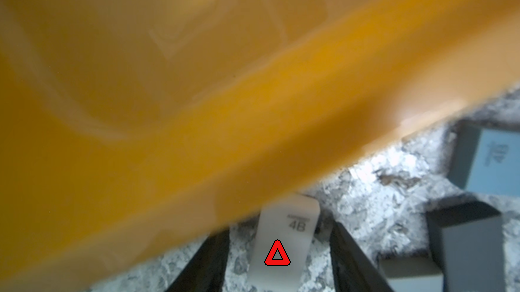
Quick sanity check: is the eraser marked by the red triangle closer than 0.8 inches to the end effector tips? Yes.
